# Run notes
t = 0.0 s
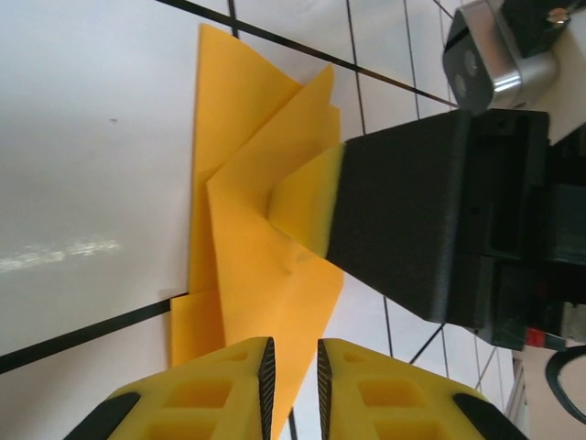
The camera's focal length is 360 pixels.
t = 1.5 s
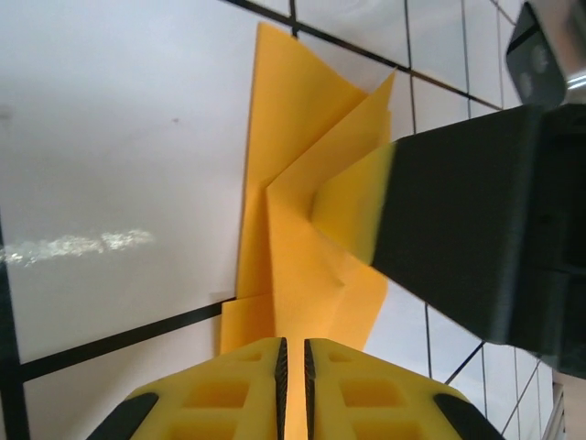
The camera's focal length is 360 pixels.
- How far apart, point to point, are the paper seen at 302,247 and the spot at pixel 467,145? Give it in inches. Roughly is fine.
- 3 inches
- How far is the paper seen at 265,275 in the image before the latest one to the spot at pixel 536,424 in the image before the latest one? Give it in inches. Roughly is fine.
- 28 inches
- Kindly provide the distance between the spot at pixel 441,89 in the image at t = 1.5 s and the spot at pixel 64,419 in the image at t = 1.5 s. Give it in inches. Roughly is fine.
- 10 inches
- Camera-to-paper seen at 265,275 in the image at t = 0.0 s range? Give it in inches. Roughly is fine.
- 6 inches
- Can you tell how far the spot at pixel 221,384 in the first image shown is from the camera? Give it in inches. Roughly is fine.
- 3 inches
